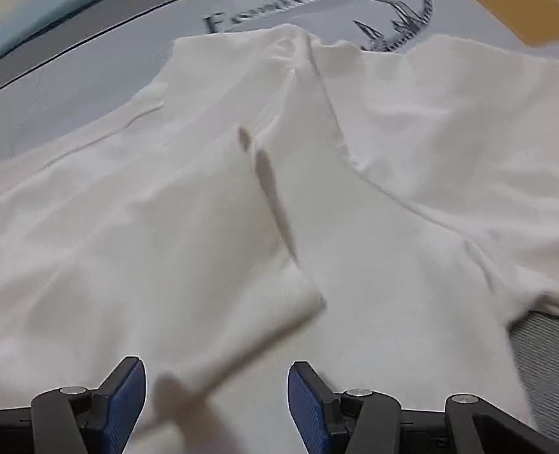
[request] In terms of distance from the camera, does the surface at [465, 417] exceed the surface at [527, 295]? Write 1 for yes and 0 for no.
[reply] 0
[request] In terms of distance from the camera, does the surface at [100, 151] exceed the surface at [177, 191]? Write 1 for yes and 0 for no.
[reply] 1
[request] Estimate how far from the lens the surface at [122, 336] is. I need it in m. Roughly is fine. Answer in a sentence.
[reply] I'd estimate 0.19 metres.
[request] Give me the depth of the surface at [375, 322]. I need it in m. Roughly is fine. Answer in a sentence.
[reply] The depth is 0.18 metres.
[request] The surface at [122, 336] from the surface at [100, 151], distance, in m? Roughly is fine. Tell me briefly.
[reply] Around 0.14 metres.
[request] So how far away from us is the surface at [34, 327] in this picture, in m? Roughly is fine. Answer in a sentence.
[reply] It's roughly 0.20 metres from the lens.
